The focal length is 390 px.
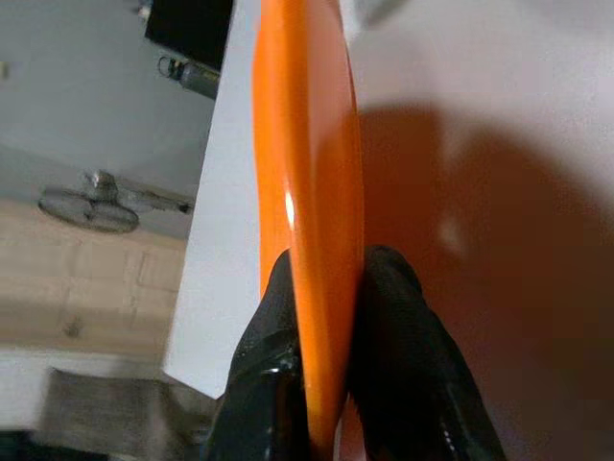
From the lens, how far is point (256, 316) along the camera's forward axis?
0.069 meters

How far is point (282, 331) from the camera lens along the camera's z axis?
2.43 inches

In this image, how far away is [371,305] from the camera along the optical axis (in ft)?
0.225

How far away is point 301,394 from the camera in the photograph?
58 millimetres

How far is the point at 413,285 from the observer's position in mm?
74

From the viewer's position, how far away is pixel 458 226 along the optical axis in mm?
107

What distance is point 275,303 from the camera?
6.7 centimetres

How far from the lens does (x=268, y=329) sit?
64 mm

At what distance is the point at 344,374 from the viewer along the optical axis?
0.204 feet
